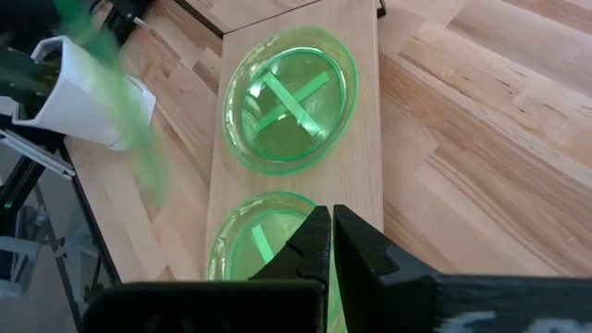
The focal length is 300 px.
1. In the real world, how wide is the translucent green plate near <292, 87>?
roughly 6.2in
